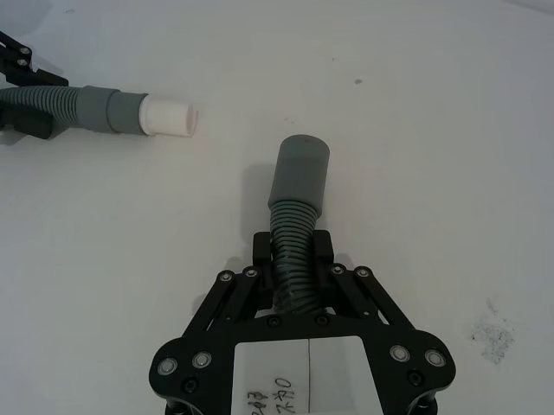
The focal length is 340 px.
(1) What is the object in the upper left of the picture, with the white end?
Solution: A grey ribbed hose
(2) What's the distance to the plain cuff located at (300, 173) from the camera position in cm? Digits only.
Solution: 18
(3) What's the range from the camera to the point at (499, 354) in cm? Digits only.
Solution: 16
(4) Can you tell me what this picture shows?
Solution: A black gripper holds a grey corrugated hose over a pale surface, while another black gripper at the left holds a similar hose with a white tip.
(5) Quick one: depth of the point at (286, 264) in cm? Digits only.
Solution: 16
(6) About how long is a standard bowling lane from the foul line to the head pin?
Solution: It is about 18 metres, or 60 feet, long.
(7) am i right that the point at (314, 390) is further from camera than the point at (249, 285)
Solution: no
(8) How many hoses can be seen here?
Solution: There are two hoses.
